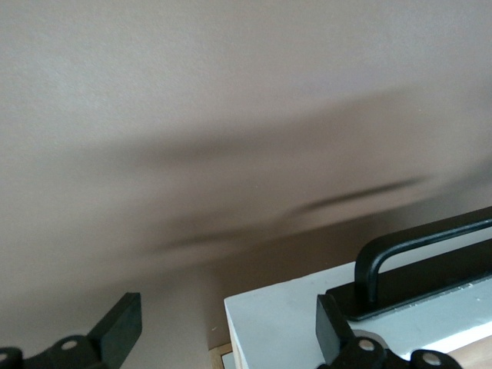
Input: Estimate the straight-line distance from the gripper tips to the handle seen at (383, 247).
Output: 3.6 in, roughly.
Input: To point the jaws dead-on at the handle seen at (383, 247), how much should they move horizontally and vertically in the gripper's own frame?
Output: Move 3.4 in right and 1.1 in up.
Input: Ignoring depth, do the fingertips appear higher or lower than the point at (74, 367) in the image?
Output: In the image, the fingertips appear higher than the point at (74, 367).
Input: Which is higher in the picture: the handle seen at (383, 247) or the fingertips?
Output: In the picture, the handle seen at (383, 247) appears higher than the fingertips.
